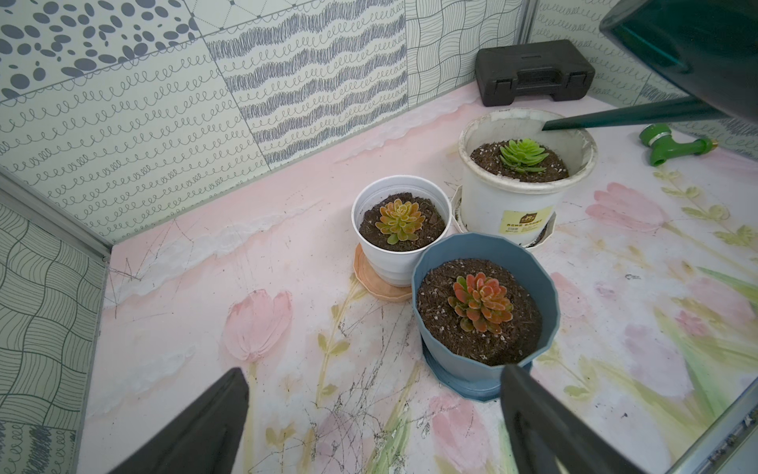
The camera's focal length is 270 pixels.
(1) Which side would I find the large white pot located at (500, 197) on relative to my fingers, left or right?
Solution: right
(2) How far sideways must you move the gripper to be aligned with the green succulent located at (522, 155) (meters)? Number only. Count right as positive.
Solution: 0.206
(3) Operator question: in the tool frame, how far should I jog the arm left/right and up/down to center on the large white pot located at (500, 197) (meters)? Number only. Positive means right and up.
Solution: (0.164, -0.032)
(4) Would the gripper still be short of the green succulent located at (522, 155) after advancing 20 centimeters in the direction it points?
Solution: Yes
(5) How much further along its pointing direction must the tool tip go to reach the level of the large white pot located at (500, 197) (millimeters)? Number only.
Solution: 263
